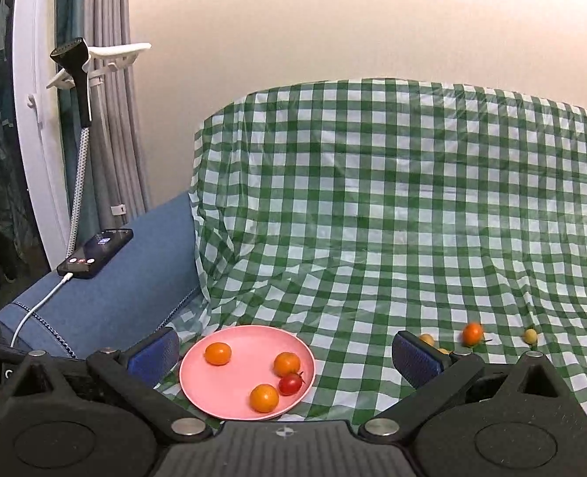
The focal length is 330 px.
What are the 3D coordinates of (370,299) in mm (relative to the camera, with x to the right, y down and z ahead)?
(151, 118, 625)

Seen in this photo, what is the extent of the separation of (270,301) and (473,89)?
28.15 inches

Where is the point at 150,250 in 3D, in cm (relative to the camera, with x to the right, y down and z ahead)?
(-25.1, 1.9, 54.1)

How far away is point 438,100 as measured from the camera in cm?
70.8

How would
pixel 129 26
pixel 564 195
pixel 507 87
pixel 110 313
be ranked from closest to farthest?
pixel 110 313
pixel 564 195
pixel 507 87
pixel 129 26

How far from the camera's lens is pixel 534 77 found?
2.230ft

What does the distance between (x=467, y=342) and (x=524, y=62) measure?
32.08 inches

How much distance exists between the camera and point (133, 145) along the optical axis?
106.3cm

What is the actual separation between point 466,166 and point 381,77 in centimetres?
34.3

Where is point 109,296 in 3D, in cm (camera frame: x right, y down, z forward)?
(-26.7, 8.3, 42.0)

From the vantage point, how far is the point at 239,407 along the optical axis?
1.295 ft

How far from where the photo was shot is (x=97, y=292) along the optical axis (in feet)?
1.339

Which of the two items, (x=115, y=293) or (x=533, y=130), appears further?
(x=533, y=130)

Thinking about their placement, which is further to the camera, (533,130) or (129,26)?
(129,26)

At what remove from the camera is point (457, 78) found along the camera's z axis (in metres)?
0.759

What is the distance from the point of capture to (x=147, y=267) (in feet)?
1.671

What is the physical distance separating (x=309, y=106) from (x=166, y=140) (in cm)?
58.0

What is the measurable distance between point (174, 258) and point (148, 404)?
1.783ft

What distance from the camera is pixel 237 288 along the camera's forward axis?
0.677 m

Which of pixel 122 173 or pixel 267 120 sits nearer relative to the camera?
pixel 267 120

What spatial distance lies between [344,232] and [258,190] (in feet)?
0.765

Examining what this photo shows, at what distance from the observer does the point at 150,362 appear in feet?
0.321

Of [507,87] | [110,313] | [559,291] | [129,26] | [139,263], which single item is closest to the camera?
[110,313]
